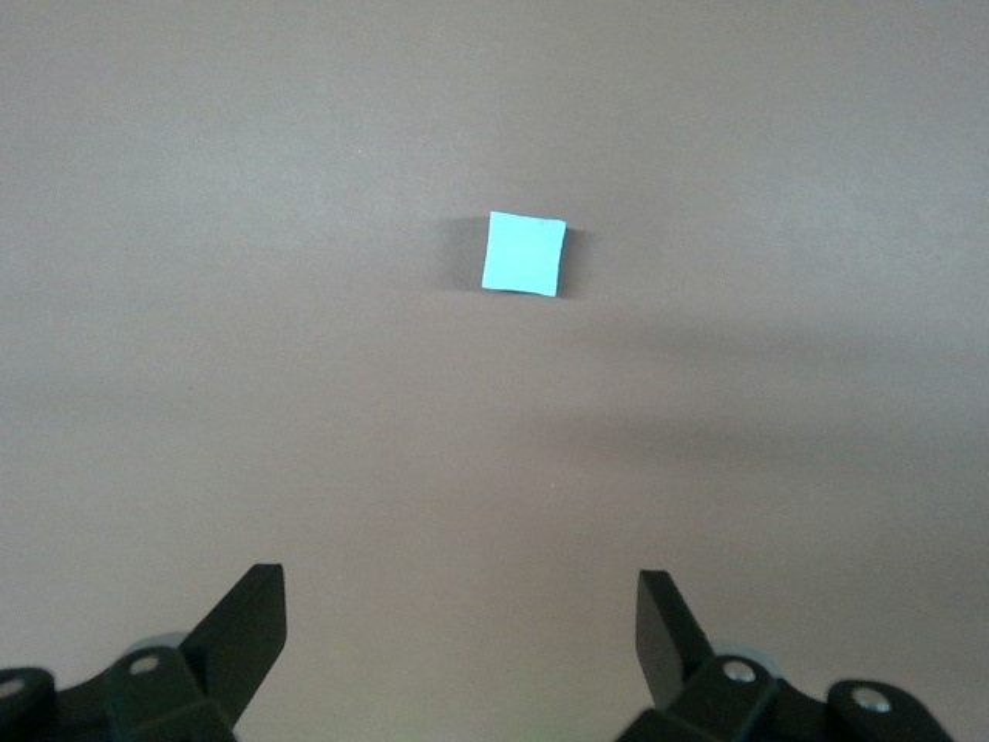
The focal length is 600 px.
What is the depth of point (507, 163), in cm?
51.2
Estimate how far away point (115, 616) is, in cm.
60.6
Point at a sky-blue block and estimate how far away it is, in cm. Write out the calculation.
Position in the image: (523, 243)
Opposite edges: (519, 291), (528, 216)
Size in the image = sqrt((528 - 519)^2 + (291 - 216)^2) = 76 px
Actual size ≈ 5.8 cm
Depth = focal length * actual size / size in the image = 600 * 5.8 / 76 = 45.8 cm
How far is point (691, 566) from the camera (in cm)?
57.3
